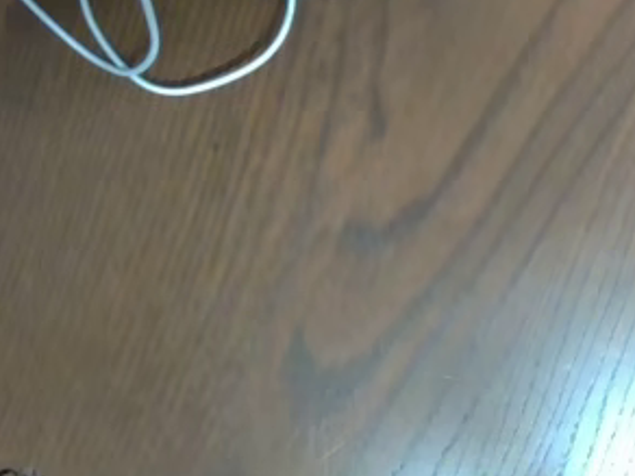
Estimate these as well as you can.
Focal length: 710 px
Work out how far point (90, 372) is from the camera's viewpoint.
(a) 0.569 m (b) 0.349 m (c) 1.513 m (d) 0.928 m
b
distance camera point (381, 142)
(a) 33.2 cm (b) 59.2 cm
a
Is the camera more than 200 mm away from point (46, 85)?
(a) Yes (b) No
a
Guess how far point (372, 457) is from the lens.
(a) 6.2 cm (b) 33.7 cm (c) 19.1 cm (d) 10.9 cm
b
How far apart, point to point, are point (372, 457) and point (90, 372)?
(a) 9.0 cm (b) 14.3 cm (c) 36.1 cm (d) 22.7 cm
b
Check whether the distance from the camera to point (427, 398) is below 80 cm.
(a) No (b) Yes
b
